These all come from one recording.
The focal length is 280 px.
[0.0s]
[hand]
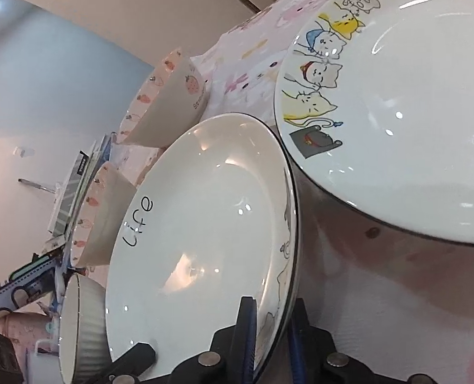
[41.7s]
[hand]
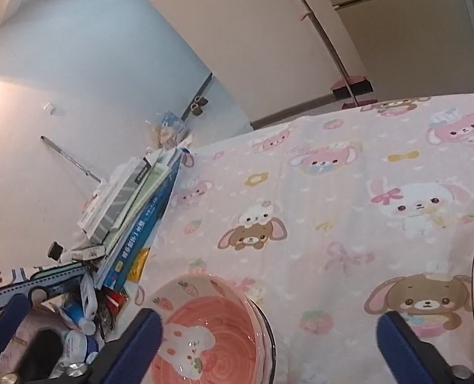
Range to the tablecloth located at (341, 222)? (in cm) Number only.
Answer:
25.4
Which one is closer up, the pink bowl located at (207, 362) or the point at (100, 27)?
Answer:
pink bowl located at (207, 362)
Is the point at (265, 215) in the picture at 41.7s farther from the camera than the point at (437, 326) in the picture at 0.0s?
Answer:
Yes
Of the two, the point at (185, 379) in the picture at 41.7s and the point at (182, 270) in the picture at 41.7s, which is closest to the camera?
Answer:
point at (185, 379) in the picture at 41.7s
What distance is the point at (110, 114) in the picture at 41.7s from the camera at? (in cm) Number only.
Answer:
240.4
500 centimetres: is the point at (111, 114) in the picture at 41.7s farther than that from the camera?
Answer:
No
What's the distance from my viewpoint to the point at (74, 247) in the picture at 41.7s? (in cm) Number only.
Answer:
45.4
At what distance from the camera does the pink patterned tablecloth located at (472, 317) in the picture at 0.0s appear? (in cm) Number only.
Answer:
6.4
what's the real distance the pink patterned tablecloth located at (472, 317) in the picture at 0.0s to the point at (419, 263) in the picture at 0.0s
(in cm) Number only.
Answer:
3.1
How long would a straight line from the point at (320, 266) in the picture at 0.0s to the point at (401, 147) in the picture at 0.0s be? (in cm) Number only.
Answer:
6.7
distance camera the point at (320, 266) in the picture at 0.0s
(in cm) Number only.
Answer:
12.1
